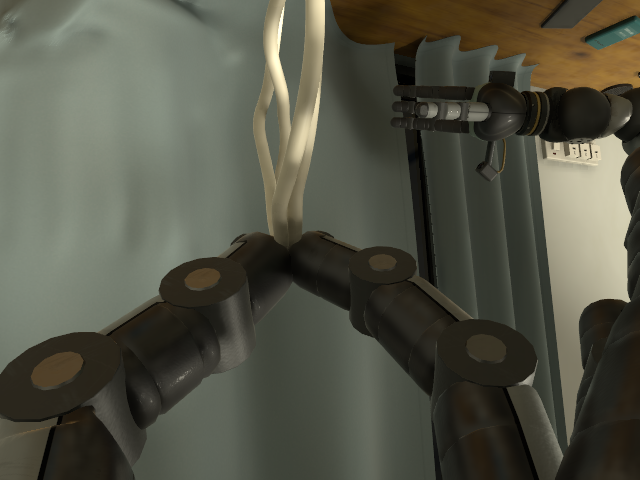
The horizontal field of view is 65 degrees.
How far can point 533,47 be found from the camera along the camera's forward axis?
1.143 metres

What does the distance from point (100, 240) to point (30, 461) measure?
2.305 feet

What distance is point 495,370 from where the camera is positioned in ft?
0.282

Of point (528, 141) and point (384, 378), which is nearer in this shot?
point (384, 378)

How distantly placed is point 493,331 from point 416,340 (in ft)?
0.048

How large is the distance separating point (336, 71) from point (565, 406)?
0.975 metres

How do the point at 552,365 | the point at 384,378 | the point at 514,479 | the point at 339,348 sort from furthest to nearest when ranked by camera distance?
the point at 552,365, the point at 384,378, the point at 339,348, the point at 514,479

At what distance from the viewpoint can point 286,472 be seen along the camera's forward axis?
2.721 ft

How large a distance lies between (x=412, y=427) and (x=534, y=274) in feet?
1.457

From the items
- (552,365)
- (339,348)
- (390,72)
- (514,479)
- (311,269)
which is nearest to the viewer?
(514,479)

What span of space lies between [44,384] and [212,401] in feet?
2.406

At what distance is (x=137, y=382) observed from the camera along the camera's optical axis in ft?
0.301

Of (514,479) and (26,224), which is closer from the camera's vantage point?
(514,479)

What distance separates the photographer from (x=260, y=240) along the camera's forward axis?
126mm

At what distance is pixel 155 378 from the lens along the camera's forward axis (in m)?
0.094

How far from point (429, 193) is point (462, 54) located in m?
0.345

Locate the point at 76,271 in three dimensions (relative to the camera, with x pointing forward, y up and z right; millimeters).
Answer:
(704, -44, -342)

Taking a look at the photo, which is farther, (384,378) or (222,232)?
(384,378)

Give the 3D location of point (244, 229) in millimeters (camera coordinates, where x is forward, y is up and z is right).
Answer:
(885, 19, -133)

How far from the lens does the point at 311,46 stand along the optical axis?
9.5cm

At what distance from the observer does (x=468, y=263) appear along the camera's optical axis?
1.032 metres

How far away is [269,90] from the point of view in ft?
0.521

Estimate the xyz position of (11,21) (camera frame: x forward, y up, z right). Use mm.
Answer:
(731, 319, -450)
